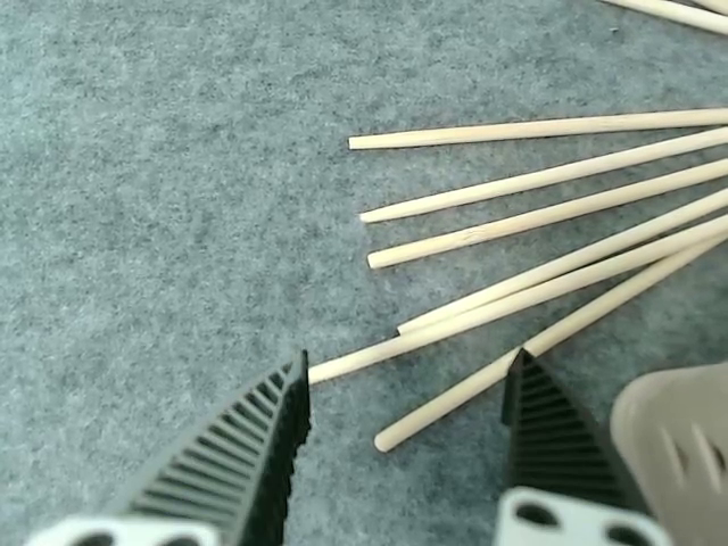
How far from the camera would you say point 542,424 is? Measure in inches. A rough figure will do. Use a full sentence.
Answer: From where the picture was taken, point 542,424 is about 4 inches away.
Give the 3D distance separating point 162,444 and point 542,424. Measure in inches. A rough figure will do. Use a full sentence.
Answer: The direct distance between point 162,444 and point 542,424 works out to 4 inches.
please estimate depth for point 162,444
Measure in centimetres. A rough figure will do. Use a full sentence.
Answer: In this image, the depth of point 162,444 is roughly 15 centimetres.
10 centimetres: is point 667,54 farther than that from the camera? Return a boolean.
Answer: true
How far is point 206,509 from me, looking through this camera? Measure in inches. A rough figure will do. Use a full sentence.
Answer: Measured from the camera, point 206,509 is 3 inches away.
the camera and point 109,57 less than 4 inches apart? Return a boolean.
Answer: false
